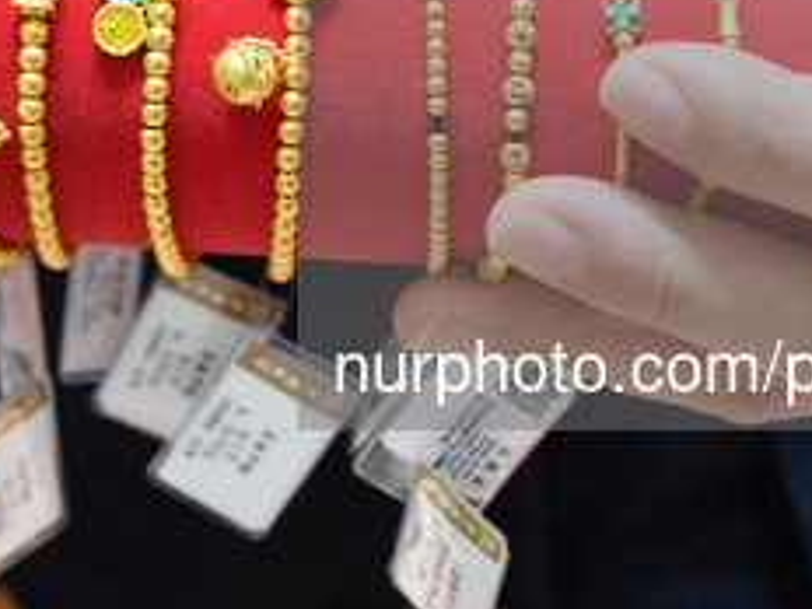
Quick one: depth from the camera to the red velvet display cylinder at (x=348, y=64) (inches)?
12.2 in.
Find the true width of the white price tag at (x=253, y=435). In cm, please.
2.2 cm.
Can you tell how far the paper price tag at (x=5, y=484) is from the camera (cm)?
37.4 cm.
